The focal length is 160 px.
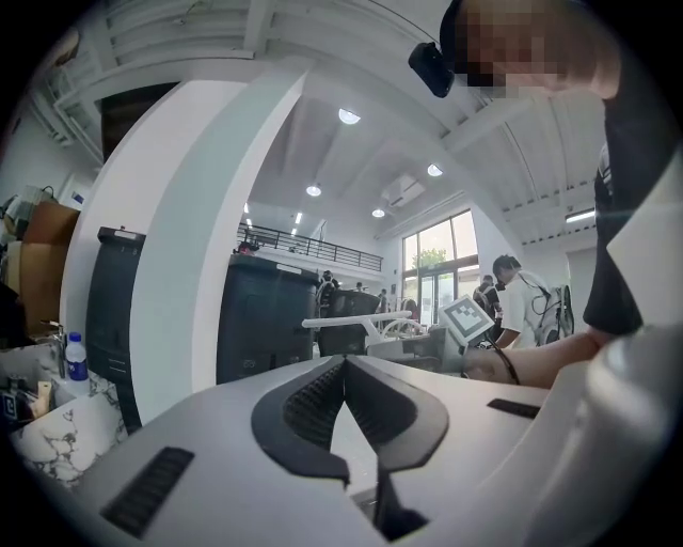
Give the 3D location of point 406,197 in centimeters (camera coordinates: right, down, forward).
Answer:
(226.3, -268.5, 517.3)

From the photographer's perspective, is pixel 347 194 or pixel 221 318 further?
pixel 347 194

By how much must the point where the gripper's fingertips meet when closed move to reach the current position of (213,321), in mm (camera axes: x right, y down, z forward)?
(-447, 112, 346)

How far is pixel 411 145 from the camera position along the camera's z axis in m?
1.246

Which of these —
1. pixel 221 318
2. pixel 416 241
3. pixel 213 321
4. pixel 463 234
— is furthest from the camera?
pixel 416 241

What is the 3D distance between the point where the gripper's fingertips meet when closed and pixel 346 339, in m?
1.235

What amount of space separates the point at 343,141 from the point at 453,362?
5.368m

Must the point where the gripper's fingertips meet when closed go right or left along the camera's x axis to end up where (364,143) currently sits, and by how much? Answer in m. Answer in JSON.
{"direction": "right", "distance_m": 0.628}

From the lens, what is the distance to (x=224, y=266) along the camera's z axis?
51.2 centimetres

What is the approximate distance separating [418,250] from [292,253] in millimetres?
4751

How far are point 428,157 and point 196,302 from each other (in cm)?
203.3

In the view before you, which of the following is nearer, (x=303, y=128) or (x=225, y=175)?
(x=225, y=175)

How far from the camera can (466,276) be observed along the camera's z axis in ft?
13.689

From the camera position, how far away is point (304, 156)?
451.7cm

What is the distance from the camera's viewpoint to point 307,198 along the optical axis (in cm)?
596.6

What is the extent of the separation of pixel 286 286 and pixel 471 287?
521.3cm

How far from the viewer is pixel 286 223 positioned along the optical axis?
6199 millimetres

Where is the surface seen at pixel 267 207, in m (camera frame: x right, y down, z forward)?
(-2.966, -2.593, 5.818)

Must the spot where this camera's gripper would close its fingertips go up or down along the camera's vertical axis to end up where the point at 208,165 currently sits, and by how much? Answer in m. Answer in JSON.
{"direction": "up", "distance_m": 0.391}

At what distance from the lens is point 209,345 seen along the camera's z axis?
42.0cm

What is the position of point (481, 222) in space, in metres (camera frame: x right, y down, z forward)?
(3.932, -1.415, 3.591)

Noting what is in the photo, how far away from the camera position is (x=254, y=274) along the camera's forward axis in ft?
2.220

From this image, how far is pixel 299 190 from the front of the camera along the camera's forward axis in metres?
5.745

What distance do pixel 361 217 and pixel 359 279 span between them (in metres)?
2.676

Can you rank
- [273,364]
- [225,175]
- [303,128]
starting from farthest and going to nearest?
[303,128], [273,364], [225,175]

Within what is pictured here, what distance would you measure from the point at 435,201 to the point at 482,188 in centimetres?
373.7

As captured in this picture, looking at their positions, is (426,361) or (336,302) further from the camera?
(336,302)
